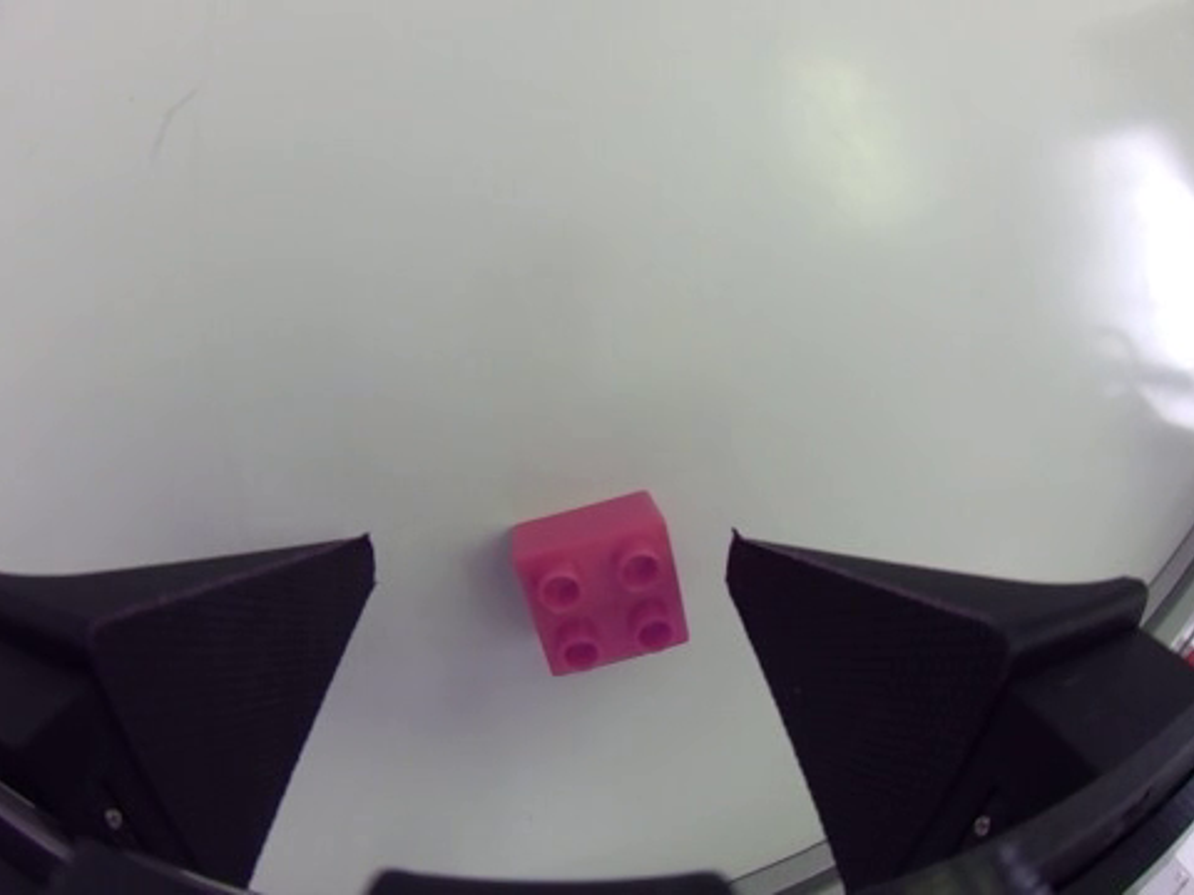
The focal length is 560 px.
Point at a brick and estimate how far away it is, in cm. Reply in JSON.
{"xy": [603, 585], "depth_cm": 11.0}
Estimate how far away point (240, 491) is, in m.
0.12
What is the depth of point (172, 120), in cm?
10.8
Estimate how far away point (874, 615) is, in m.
0.06
